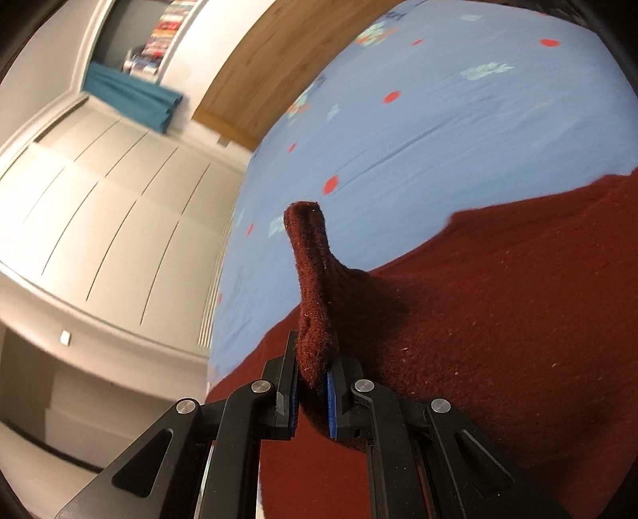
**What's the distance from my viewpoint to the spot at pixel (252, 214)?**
791 mm.

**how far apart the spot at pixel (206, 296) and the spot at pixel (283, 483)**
1077 mm.

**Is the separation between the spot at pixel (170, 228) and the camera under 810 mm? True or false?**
False.

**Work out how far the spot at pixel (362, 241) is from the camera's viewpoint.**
312 mm.

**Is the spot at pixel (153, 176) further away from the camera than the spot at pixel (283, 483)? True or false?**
True.

